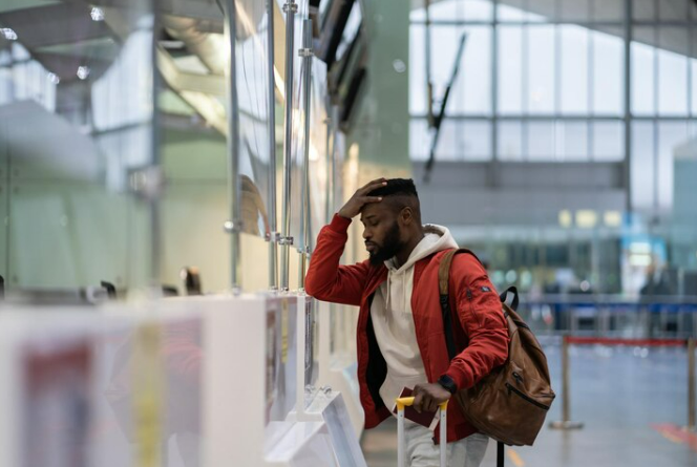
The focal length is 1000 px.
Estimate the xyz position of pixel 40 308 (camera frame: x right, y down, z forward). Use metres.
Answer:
(-0.60, 0.14, 1.93)

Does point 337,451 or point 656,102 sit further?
point 656,102

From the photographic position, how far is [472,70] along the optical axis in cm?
3173

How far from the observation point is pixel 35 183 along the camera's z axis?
2.65m

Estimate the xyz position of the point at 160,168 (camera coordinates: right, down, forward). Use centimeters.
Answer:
(-45, -16, 238)

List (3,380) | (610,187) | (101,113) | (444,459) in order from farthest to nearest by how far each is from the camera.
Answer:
(610,187) → (444,459) → (101,113) → (3,380)

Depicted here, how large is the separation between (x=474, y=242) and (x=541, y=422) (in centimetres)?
2685

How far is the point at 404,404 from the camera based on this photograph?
3.43 m

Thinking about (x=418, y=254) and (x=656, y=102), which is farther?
(x=656, y=102)

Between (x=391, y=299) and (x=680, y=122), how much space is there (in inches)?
1183

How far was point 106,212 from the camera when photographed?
7.59 feet

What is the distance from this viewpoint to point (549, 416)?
11.5 metres

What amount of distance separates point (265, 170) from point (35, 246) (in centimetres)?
124

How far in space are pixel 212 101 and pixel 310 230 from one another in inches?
117

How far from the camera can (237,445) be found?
2764 mm

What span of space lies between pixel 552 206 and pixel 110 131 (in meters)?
29.2

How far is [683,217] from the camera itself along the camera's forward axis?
3014cm

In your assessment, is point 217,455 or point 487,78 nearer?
point 217,455

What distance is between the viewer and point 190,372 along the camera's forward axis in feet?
8.77

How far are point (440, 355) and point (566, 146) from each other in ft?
95.6

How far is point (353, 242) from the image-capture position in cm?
1022

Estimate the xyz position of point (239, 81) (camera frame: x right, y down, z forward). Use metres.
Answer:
(-0.35, -0.48, 3.17)

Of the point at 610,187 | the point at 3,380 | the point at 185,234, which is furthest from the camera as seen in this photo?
the point at 610,187
